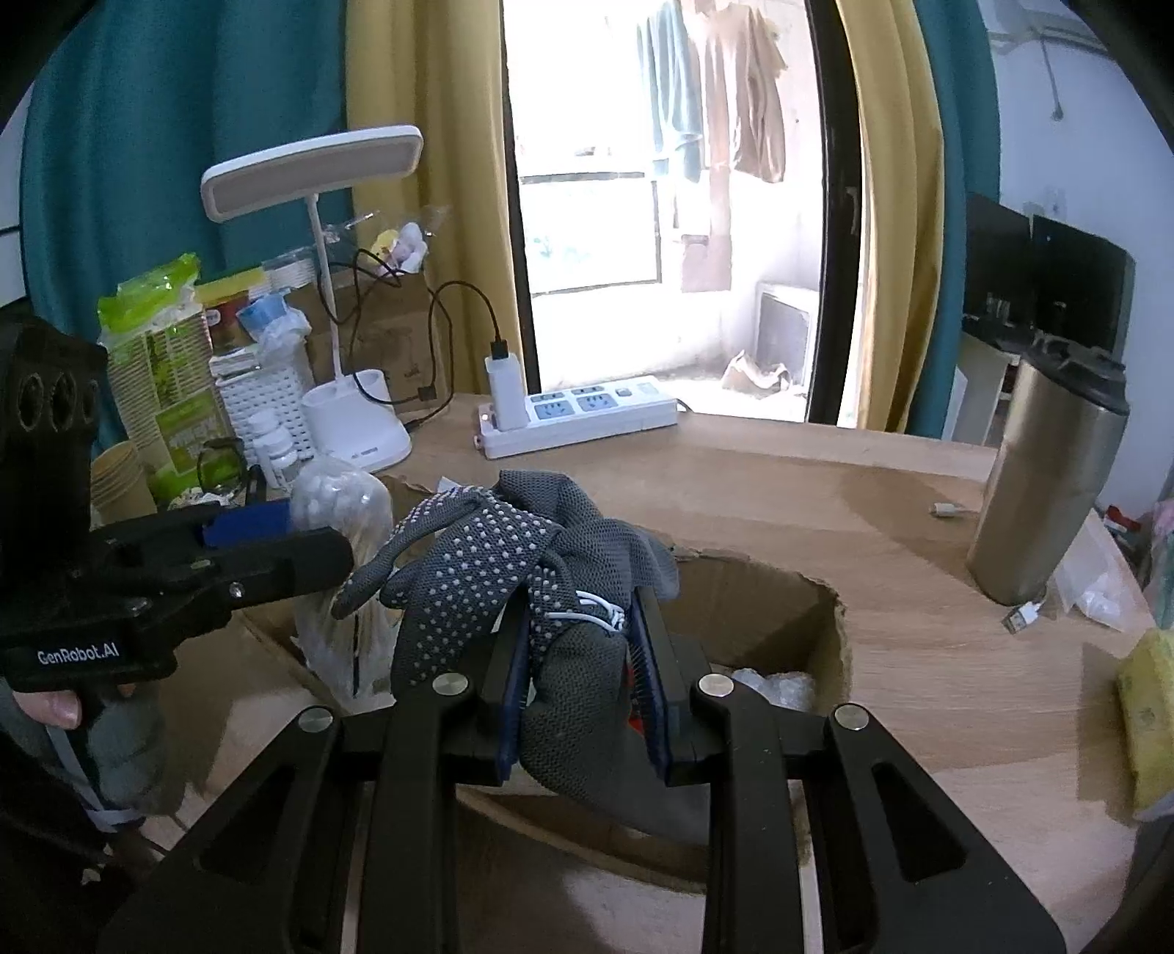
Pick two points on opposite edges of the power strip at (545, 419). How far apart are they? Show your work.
True span ≈ 18.8 cm
Edge pixels: (477, 433), (671, 396)
Span in the image = √((671 - 477)² + (433 - 396)²) = 197 px
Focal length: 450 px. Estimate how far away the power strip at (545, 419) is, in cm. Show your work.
Depth = focal length × true span / span in the image = 450 × 18.8 / 197 = 42.9 cm
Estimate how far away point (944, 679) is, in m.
0.171
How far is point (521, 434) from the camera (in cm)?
40.0
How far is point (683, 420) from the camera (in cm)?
44.3
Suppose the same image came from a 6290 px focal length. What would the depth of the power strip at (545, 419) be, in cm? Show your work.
Depth = focal length × true span / span in the image = 6290 × 18.8 / 197 = 600.3 cm
